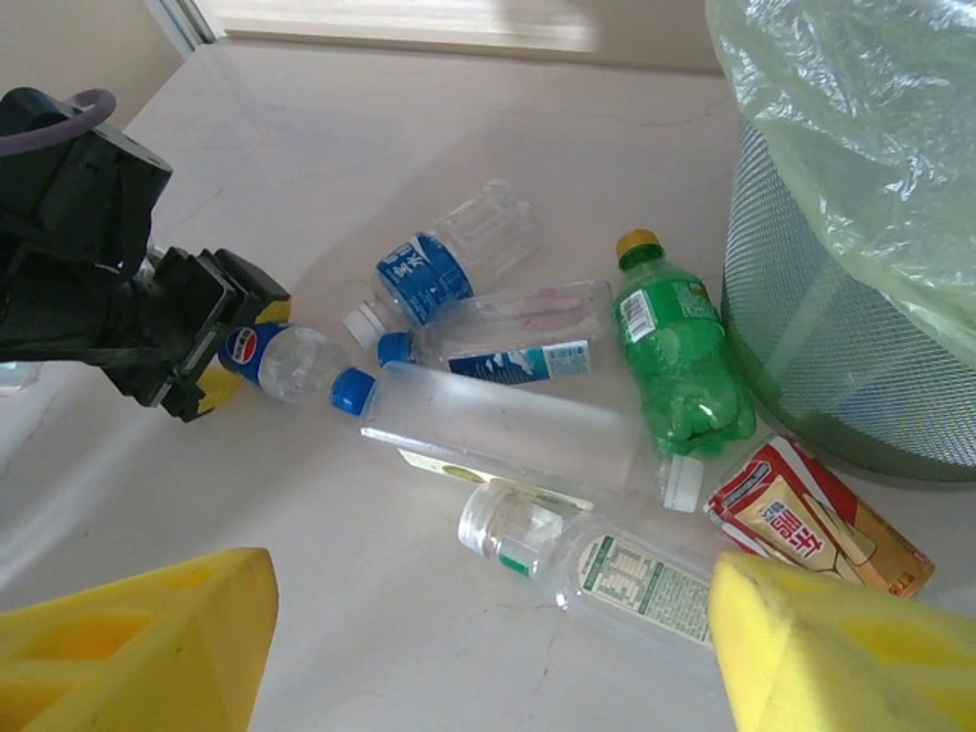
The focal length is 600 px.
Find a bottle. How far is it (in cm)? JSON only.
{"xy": [696, 400], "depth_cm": 33.8}
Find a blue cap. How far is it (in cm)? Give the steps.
Pixel: (354, 385)
Endpoints: (341, 409), (360, 371)
Size in pixels = sqrt((360 - 341)^2 + (409 - 371)^2) = 42 px
Physical size: about 2.9 cm
Depth = focal length * physical size / size in pixels = 600 * 2.9 / 42 = 41.4 cm
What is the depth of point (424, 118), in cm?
59.5
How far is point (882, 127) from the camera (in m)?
0.15
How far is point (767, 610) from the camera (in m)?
0.08
